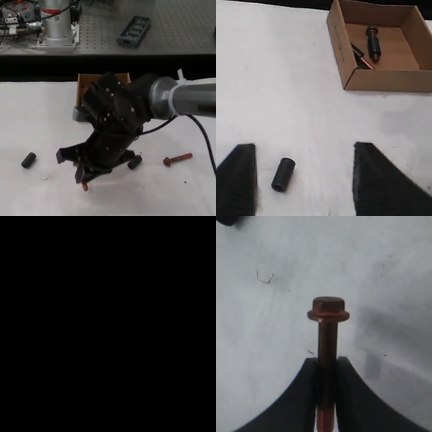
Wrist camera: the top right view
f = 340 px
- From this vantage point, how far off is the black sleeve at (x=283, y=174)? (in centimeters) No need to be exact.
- 38 cm
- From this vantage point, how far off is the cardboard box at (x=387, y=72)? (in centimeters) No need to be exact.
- 48 cm
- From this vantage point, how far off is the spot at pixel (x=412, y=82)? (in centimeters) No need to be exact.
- 51 cm
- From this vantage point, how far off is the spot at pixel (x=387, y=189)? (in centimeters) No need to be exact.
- 9 cm
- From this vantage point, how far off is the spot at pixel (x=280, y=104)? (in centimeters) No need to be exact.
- 45 cm
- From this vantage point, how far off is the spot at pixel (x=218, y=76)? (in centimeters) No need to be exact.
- 45 cm
